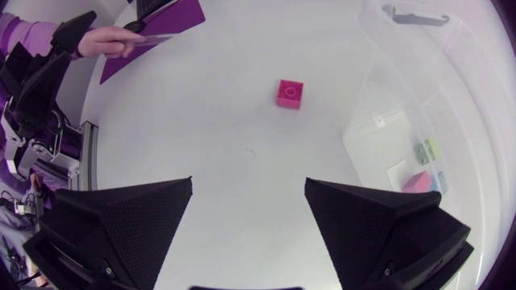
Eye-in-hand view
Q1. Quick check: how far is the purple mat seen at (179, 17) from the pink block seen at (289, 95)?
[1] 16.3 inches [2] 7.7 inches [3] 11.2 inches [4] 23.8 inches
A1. [1] 16.3 inches

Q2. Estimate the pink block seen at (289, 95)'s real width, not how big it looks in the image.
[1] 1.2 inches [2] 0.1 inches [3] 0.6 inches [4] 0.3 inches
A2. [1] 1.2 inches

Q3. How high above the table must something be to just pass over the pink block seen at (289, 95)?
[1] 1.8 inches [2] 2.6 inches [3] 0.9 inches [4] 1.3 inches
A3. [3] 0.9 inches

